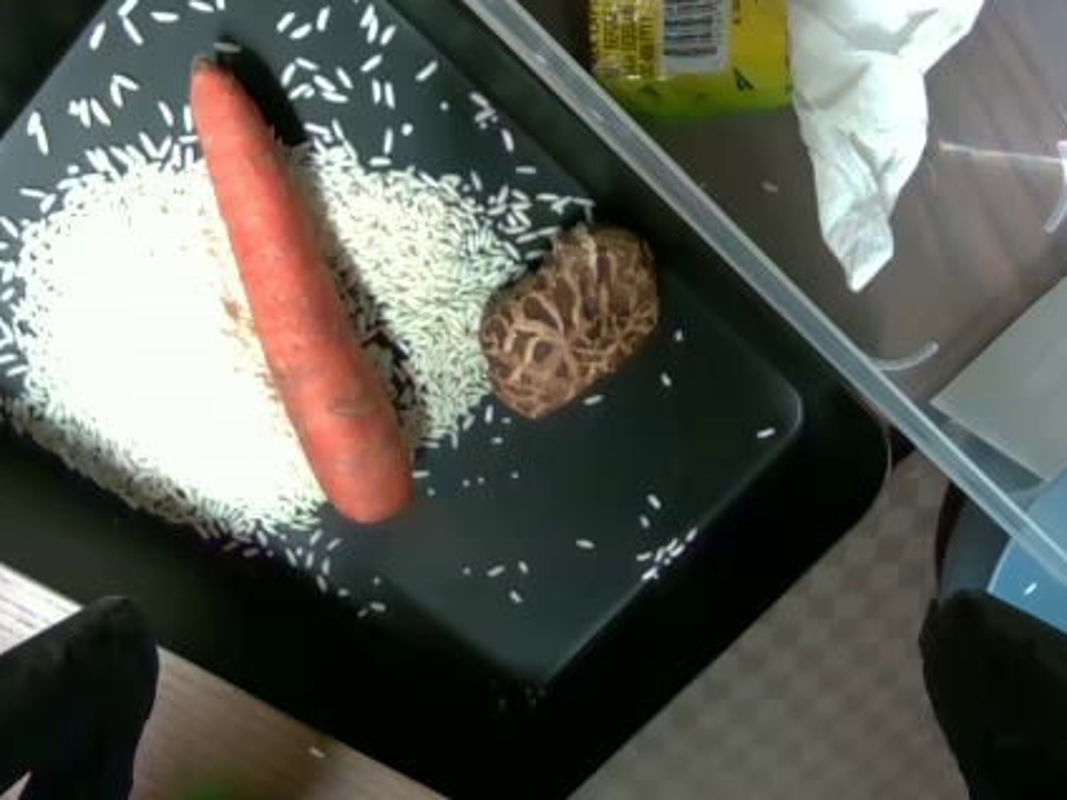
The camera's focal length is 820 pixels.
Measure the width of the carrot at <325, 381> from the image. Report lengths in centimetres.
2.3 cm.
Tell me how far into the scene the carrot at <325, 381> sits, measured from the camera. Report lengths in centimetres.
22.7 cm.
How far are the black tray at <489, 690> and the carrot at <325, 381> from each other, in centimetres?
15.1 cm.
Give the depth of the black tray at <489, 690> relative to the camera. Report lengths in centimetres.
30.8 cm.
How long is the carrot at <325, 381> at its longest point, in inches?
5.2 in.
